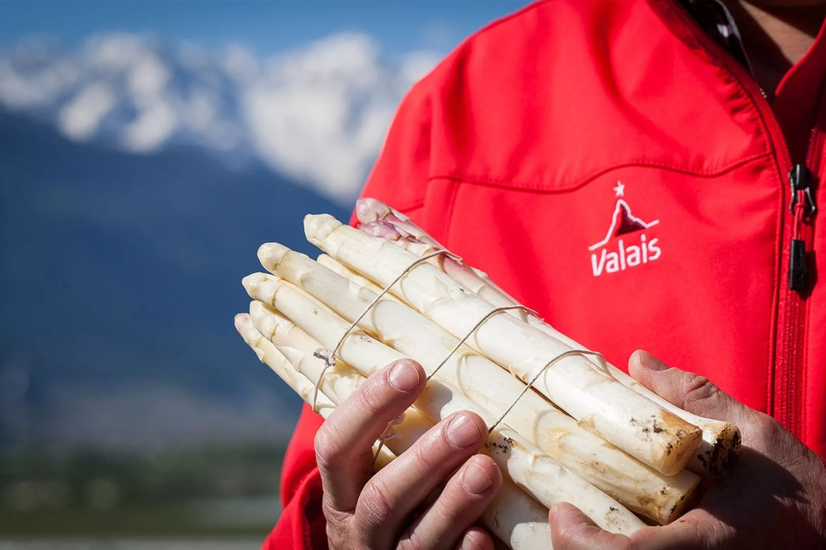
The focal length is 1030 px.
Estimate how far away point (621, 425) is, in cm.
39.6
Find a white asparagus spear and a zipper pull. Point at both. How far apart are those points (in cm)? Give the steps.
White asparagus spear: pixel (489, 388), depth ≈ 42.8 cm
Zipper pull: pixel (801, 216), depth ≈ 49.2 cm
Difference in the image plane ≈ 17.1 cm
Depth difference = 49.2 − 42.8 = 6.4 cm
Distance = √(difference in the image plane² + depth difference²) = √(17.1² + 6.4²) = 18.3 cm
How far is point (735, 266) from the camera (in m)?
0.50
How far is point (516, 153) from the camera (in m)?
0.58
